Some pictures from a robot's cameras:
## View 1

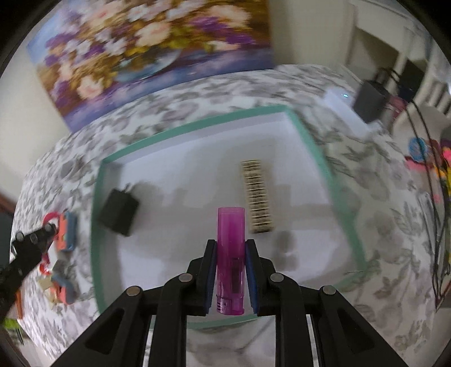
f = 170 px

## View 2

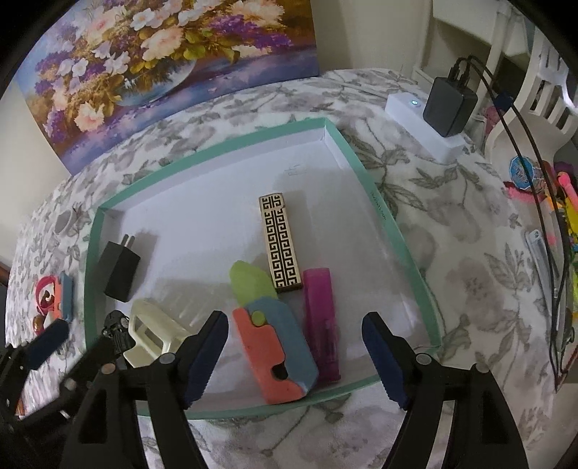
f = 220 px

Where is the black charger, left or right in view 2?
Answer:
right
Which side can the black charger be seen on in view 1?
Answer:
left
